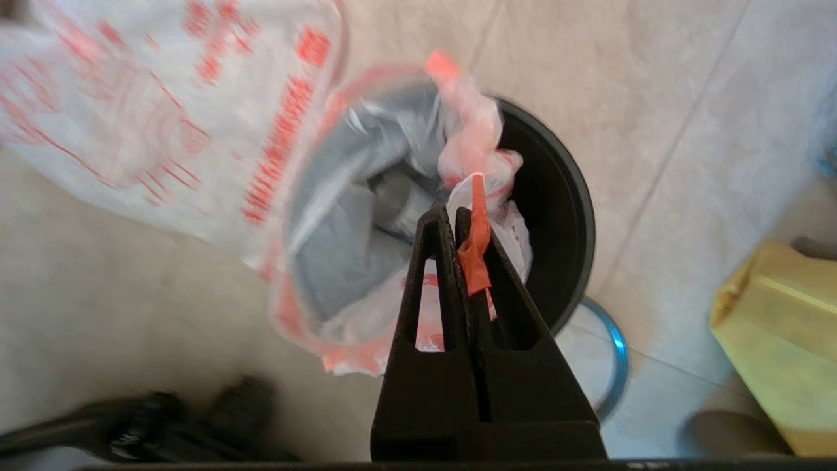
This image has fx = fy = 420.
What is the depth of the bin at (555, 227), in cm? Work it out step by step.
Real size ≈ 16.6 cm
Endpoints: (534, 116), (573, 313)
Size in pixels = √((573 − 534)² + (313 − 116)²) = 201 px
Distance = focal length × real size / size in pixels = 420 × 16.6 / 201 = 34.7 cm
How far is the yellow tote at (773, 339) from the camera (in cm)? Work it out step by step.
Real size ≈ 24.0 cm
Endpoints: (773, 242), (773, 423)
Size in pixels = 423 − 242 = 181 px
Distance = focal length × real size / size in pixels = 420 × 24.0 / 181 = 55.7 cm
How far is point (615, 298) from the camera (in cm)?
62.4
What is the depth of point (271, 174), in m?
0.589
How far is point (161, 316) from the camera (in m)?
0.666
